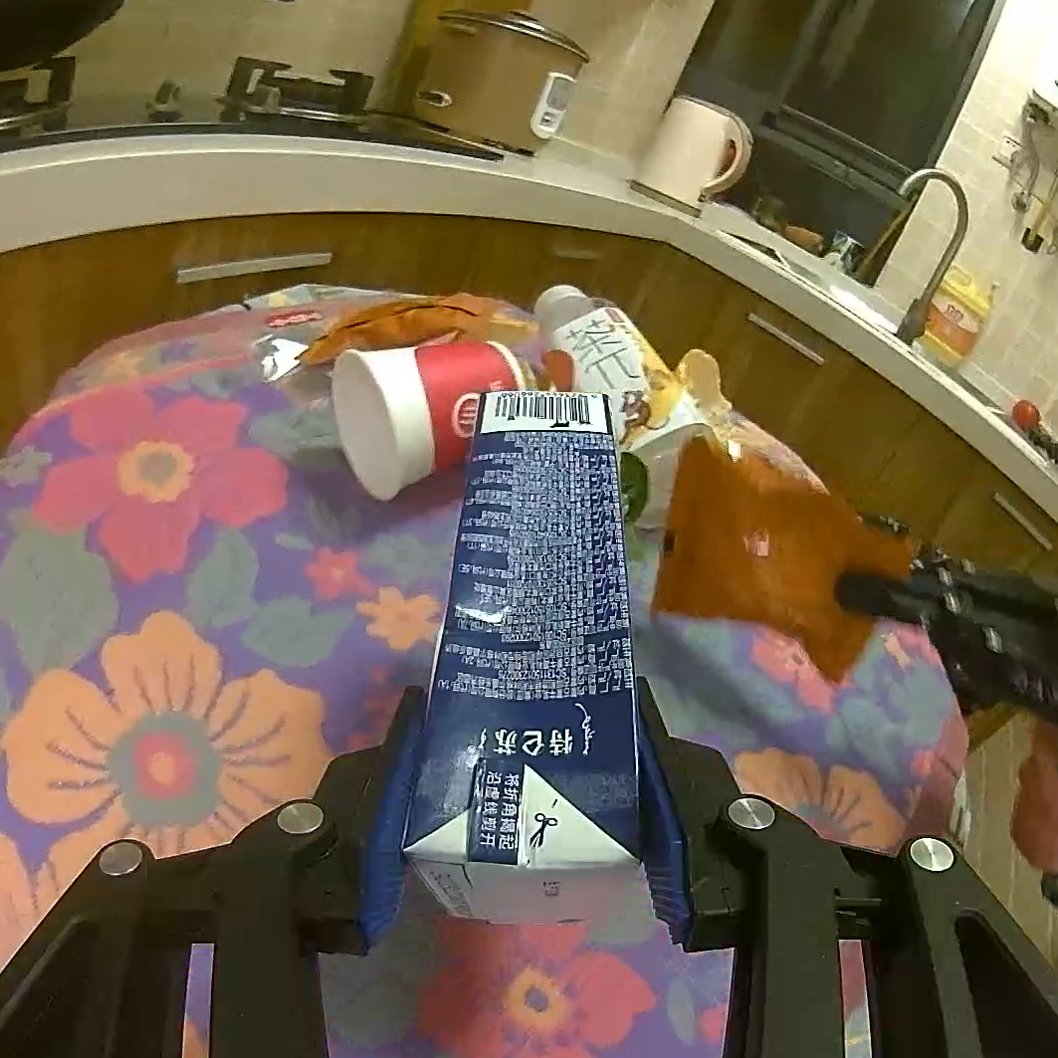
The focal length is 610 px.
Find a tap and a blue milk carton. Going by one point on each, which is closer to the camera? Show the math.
Tap: at (914, 323), depth ≈ 103.9 cm
Blue milk carton: at (527, 786), depth ≈ 9.1 cm
Comparison: 9.1 < 103.9
Closer to the camera: blue milk carton
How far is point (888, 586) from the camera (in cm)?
21.5
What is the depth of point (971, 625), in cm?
18.5
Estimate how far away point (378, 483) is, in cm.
26.0
